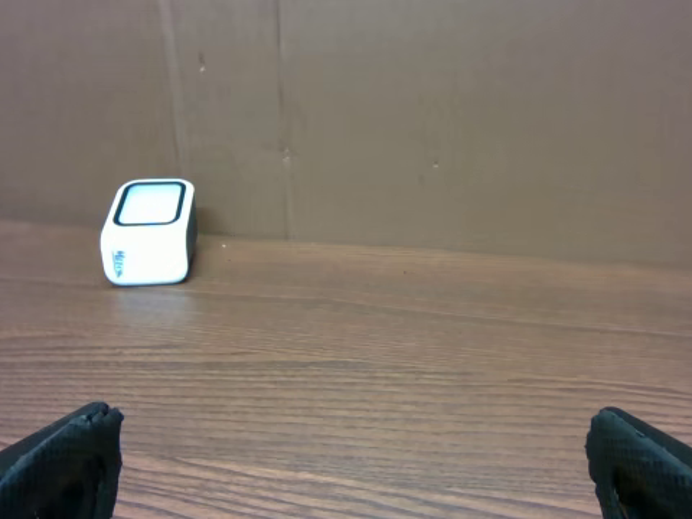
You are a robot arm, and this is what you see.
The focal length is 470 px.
- Could you tell me how far apart the spot at x=346, y=408 and the spot at x=346, y=482 really are?
- 0.065 m.
- Could you tell me how far apart the spot at x=640, y=235 and the spot at x=271, y=296 really are?
- 0.466 m.
- Could you tell me how far apart the spot at x=78, y=203 and the spot at x=558, y=225 really are?
- 0.667 m.
- What's the distance from my viewpoint to the spot at x=346, y=482?
- 0.298 m.
- Who's farther from the camera here, the spot at x=346, y=408 or the spot at x=640, y=235?
- The spot at x=640, y=235.
- Please tell me the depth of the spot at x=558, y=225 as seen from the camera.
- 0.589 m.
